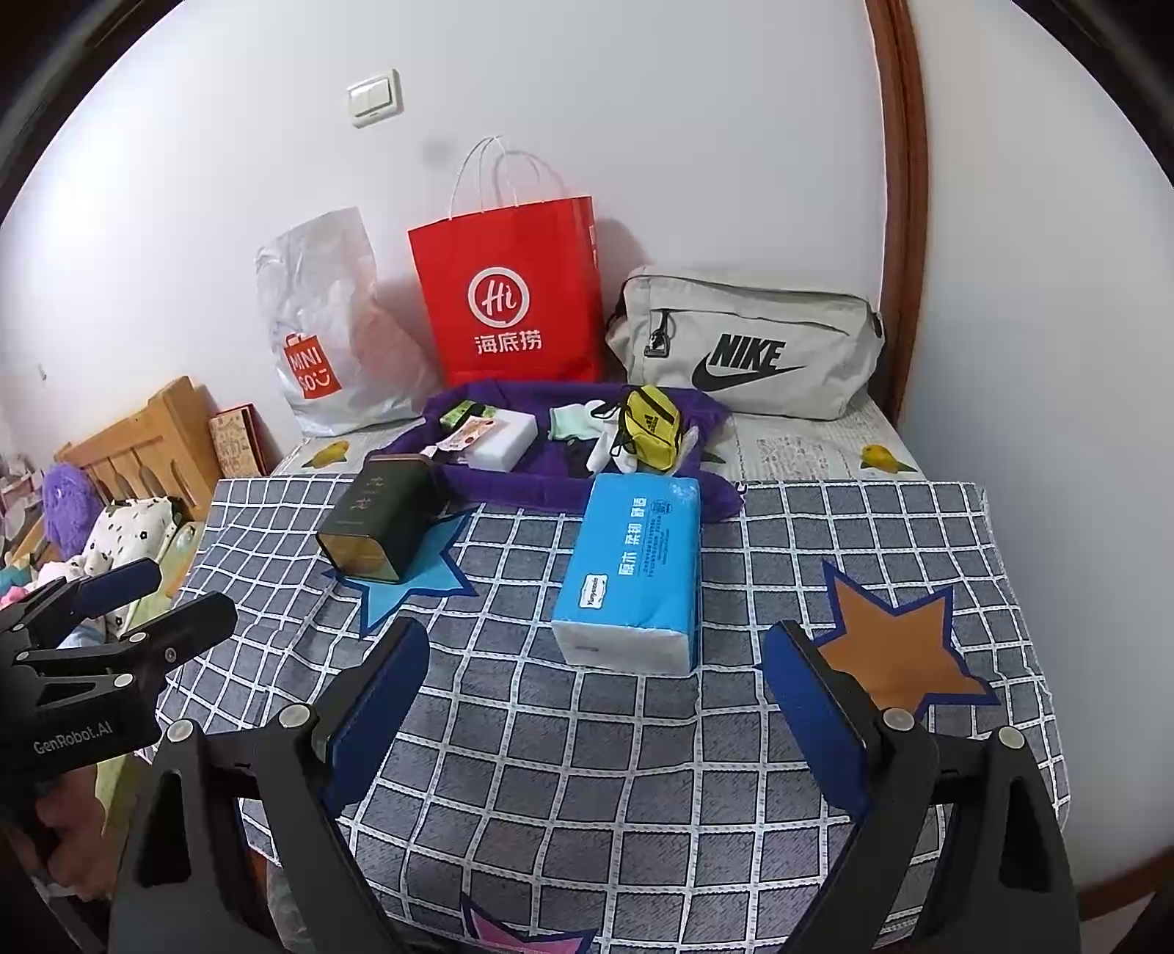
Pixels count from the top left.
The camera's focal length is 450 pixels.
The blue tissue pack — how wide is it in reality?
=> 9.0cm
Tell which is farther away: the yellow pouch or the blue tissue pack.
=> the yellow pouch
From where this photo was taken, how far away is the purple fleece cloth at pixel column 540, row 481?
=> 42.3cm
